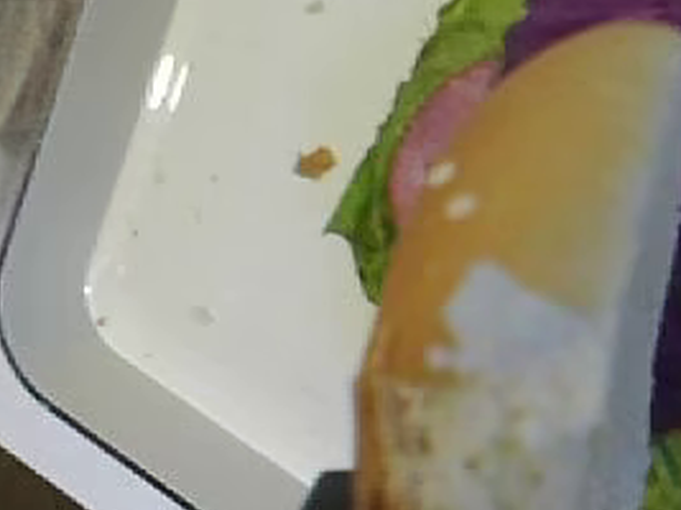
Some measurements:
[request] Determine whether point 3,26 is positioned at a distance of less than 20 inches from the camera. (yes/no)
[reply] Yes.
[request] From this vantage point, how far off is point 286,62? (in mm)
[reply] 311 millimeters.
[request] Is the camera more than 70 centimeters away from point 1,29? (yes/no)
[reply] No.
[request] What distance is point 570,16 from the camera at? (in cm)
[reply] 23.0 centimeters.
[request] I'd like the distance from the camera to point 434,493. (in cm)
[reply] 8.1 centimeters.
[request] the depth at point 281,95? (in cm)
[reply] 31.3 centimeters.
